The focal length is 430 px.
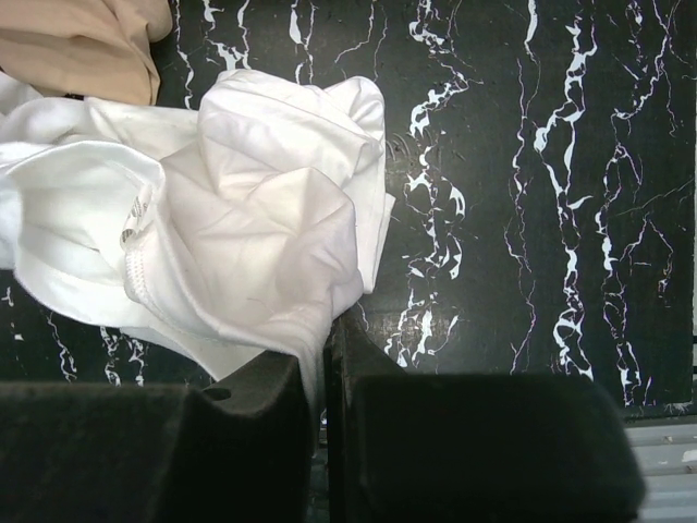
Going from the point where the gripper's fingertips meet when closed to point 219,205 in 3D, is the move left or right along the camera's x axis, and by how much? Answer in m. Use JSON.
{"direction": "left", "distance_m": 0.060}

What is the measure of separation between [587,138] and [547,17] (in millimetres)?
107

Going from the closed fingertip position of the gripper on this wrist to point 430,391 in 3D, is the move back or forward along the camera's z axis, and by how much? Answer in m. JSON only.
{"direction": "back", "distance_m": 0.113}

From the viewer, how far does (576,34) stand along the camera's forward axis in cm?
36.0

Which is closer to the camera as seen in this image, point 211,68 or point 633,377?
point 211,68

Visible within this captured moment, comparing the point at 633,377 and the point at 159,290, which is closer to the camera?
the point at 159,290

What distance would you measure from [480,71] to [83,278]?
33.0 cm

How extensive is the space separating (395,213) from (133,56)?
235 mm

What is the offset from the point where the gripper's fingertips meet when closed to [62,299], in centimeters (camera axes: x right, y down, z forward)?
(-13.0, -0.1, 5.5)

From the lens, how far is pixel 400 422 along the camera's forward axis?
0.04 metres

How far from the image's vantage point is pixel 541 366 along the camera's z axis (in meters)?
0.38

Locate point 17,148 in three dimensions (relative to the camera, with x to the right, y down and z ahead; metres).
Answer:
(-0.159, -0.056, 0.203)

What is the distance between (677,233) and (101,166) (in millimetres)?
449

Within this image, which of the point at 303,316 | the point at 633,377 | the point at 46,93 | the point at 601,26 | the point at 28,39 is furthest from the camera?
the point at 633,377

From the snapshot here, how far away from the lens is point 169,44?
34.2 cm

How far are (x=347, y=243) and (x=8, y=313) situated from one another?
335mm

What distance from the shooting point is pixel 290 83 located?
32.3cm

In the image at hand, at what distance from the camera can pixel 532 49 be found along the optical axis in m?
0.36

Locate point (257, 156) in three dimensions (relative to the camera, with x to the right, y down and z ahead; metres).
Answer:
(-0.065, -0.077, 0.302)

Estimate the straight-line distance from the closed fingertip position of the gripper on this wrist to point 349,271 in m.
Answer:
0.03

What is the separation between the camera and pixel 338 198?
21.1cm

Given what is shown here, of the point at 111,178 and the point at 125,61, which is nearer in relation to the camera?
the point at 111,178

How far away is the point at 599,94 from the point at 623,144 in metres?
0.05

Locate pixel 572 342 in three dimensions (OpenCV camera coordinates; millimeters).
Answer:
(200, 69, 382)

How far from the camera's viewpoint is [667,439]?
15.29 inches

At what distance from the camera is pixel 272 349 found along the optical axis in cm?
10.0

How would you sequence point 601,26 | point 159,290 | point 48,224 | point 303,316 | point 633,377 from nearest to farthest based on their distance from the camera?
point 303,316 → point 159,290 → point 48,224 → point 601,26 → point 633,377
